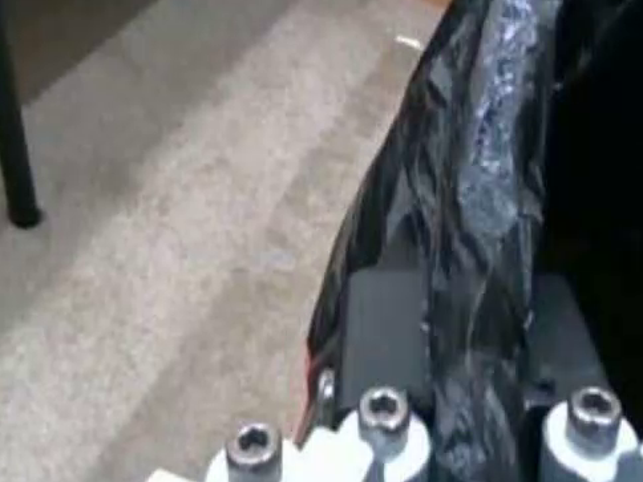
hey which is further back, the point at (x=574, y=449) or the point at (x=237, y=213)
point at (x=237, y=213)

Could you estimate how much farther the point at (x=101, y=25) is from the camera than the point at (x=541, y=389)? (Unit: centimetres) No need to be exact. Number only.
78

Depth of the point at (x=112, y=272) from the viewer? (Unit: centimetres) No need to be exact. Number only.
61

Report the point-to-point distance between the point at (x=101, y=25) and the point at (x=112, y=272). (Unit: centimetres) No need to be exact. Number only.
36

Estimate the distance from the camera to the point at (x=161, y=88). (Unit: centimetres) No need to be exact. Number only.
80

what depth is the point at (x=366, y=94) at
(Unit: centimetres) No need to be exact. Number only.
83

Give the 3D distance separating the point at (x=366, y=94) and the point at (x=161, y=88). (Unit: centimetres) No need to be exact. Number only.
25

